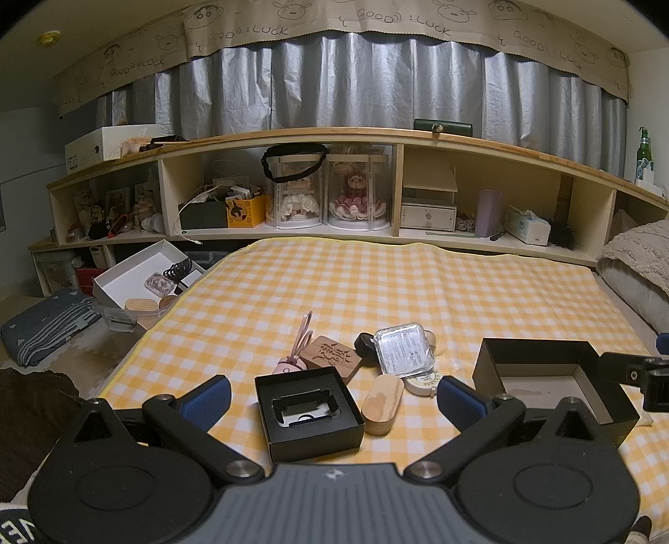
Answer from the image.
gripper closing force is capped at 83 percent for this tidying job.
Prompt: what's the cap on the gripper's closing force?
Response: it's capped at 83 percent.

Prompt: Compute the depth of the wooden oval case @ (383, 404) in camera coordinates. Reply in plain English.
Response: The depth of the wooden oval case @ (383, 404) is 34.3 cm.

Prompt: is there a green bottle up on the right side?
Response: yes, a green bottle is standing near the right edge by the wall.

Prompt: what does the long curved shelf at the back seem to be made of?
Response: light wood or wood-look board

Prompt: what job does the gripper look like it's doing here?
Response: it seems to be sorting or packing small items into boxes on the bed.

